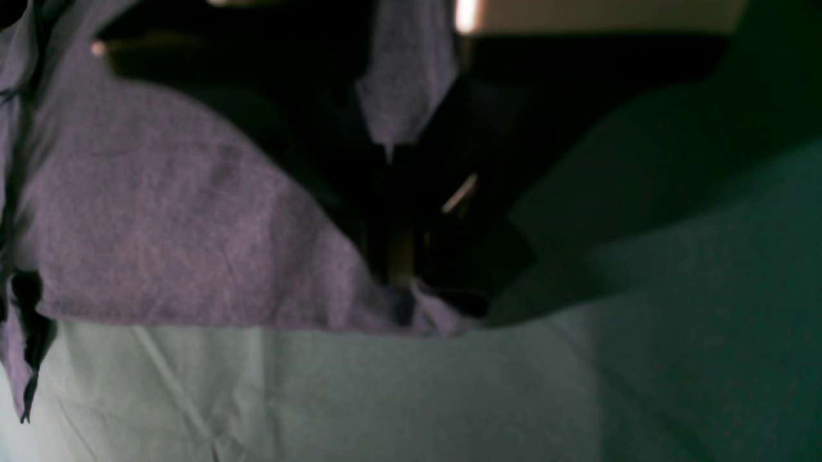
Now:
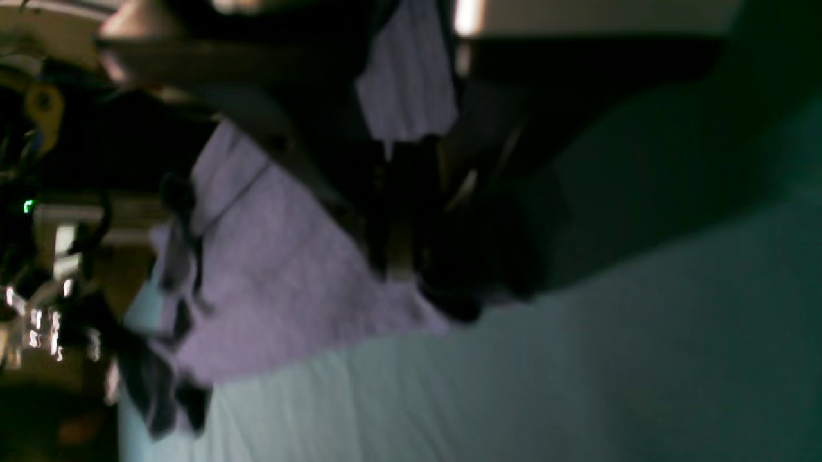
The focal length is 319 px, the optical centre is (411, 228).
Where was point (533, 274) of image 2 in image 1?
moved
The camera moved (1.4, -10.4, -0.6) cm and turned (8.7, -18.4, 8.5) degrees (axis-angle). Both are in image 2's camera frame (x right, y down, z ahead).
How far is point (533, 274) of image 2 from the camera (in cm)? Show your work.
In image 1: it moved, so can't triangulate
Depth ≈ 11.8 cm
